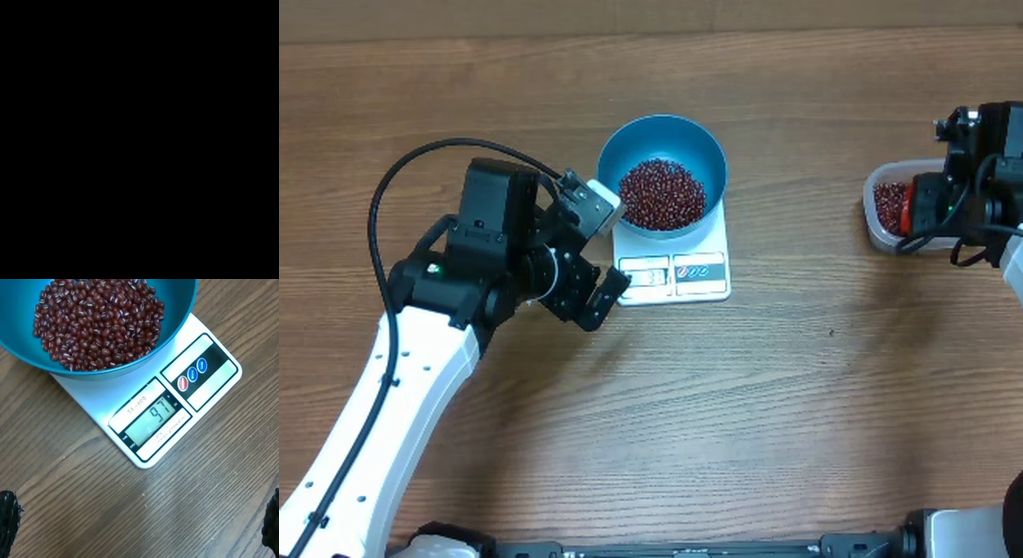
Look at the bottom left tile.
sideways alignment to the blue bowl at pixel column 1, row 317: Left by 11 cm.
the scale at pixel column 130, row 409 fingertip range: 16 cm.
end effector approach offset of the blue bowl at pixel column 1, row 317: 14 cm.
